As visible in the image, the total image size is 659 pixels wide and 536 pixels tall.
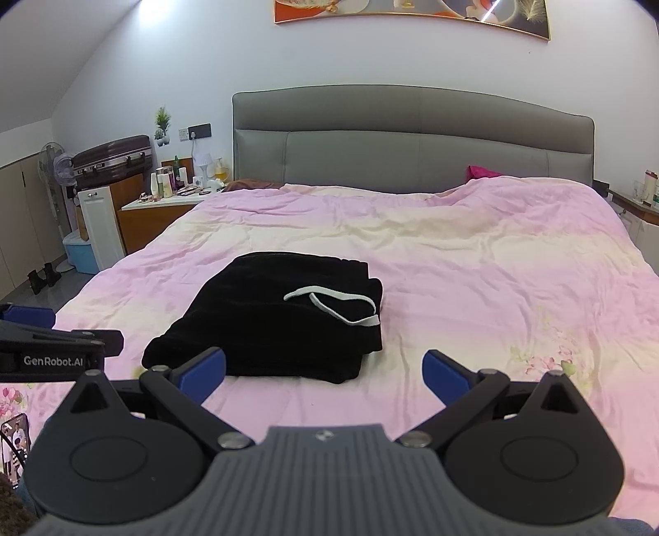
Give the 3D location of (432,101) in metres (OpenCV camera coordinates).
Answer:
(0.473, -0.802, 1.180)

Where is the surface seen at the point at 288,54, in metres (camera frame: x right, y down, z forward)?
(-0.207, -1.187, 1.314)

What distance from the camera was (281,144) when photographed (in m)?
1.39

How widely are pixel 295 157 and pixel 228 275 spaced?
982 millimetres

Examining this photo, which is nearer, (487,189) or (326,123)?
(487,189)

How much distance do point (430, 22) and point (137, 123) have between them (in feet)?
6.45

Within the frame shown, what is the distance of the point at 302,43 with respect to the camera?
1.27 meters

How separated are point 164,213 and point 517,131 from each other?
1802mm

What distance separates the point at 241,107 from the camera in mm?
1414

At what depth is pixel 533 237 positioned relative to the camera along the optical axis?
0.75 m

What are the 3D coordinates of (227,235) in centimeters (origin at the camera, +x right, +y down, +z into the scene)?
(-30.2, -13.0, 88.7)

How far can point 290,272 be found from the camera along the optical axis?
56.2 cm

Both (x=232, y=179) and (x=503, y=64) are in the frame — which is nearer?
(x=503, y=64)

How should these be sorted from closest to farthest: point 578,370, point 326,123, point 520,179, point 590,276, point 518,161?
point 578,370, point 590,276, point 520,179, point 518,161, point 326,123

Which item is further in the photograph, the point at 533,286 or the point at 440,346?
the point at 533,286

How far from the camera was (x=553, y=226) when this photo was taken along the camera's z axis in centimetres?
77.1

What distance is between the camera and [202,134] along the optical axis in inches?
64.83

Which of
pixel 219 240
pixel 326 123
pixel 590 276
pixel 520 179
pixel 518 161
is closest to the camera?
pixel 590 276

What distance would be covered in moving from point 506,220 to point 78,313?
116.5cm

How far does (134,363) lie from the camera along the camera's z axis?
432 millimetres

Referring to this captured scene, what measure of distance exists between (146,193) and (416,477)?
2.18 m

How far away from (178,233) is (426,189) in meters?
0.98

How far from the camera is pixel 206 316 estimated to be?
0.47 m
